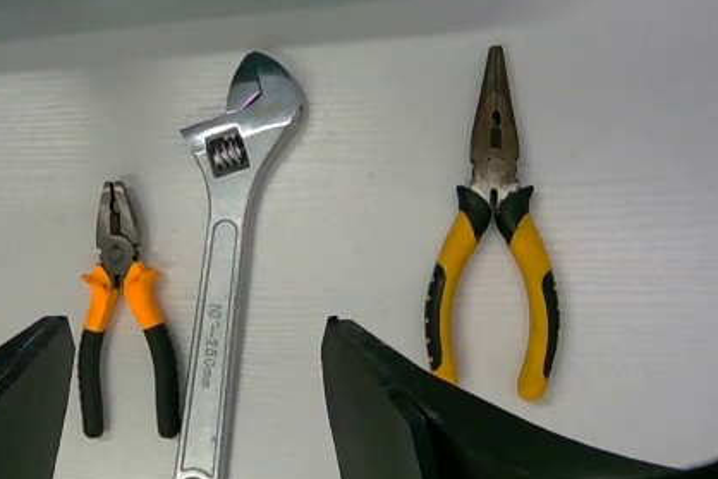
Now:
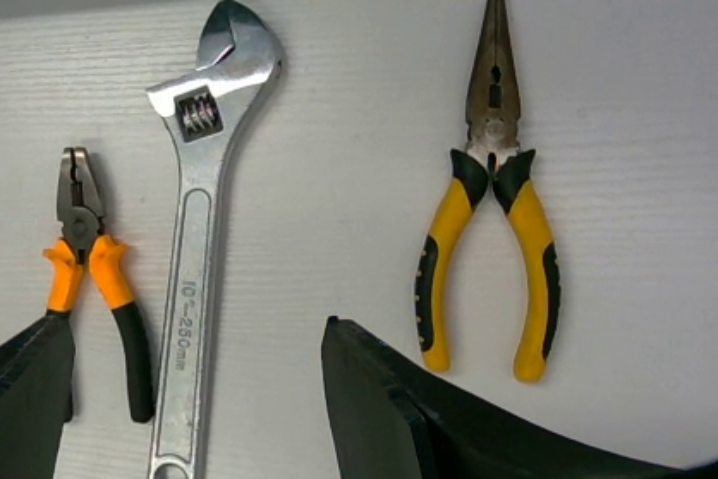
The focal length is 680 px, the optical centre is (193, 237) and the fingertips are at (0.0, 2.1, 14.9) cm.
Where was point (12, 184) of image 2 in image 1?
[56, 215]
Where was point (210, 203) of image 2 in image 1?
[236, 233]
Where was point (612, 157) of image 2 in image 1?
[604, 194]
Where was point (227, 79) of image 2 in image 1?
[254, 122]
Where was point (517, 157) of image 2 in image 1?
[517, 192]
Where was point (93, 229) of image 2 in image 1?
[129, 255]
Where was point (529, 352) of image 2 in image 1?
[532, 372]
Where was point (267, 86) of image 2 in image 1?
[290, 128]
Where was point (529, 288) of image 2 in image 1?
[530, 313]
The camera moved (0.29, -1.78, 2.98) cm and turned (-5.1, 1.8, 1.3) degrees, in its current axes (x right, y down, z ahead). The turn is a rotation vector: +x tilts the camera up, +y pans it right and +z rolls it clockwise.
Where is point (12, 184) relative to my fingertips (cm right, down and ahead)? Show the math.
Match in image 1: (56, 215)
Lens distortion: small
With the camera's turn undone = (56, 215) rotated by (5.1, -1.8, -1.3) degrees = (31, 157)
Disparity in y = 157 - 184 = -27 px
Pixels from centre = 157 - 237 = -80 px
Depth = (focal length * move down - pixels from centre * move ahead) / disparity = (680 * (-1.78) - (-80) * 2.98) / (-27) = (-1210.4 - (-238.4)) / (-27) = -972 / (-27) = 36.0 cm
Right of the camera = (x - centre x) * depth / focal length = (12 - 193) * 36.0 / 680 = -9.6 cm
Down from the camera = (y - centre y) * depth / focal length = (184 - 237) * 36.0 / 680 = -2.8 cm
From the fingertips = (right, down, depth) - fingertips = (-9.6, -2.8, 36.0) - (0.0, 2.1, 14.9) = (-9.6, -4.9, 21.1) cm
Between the fingers? no
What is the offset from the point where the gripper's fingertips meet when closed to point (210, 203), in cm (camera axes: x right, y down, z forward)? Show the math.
Match in image 1: (236, 233)
Lens distortion: small
With the camera's turn undone = (236, 233) rotated by (5.1, -1.8, -1.3) degrees = (214, 172)
Disparity in y = 172 - 203 = -31 px
Pixels from centre = 172 - 237 = -65 px
Depth = (focal length * move down - pixels from centre * move ahead) / disparity = (680 * (-1.78) - (-65) * 2.98) / (-31) = (-1210.4 - (-193.7)) / (-31) = -1016.7 / (-31) = 32.8 cm
Right of the camera = (x - centre x) * depth / focal length = (210 - 193) * 32.8 / 680 = 0.8 cm
Down from the camera = (y - centre y) * depth / focal length = (203 - 237) * 32.8 / 680 = -1.6 cm
From the fingertips = (right, down, depth) - fingertips = (0.8, -1.6, 32.8) - (0.0, 2.1, 14.9) = (0.8, -3.7, 17.9) cm
Between the fingers? no
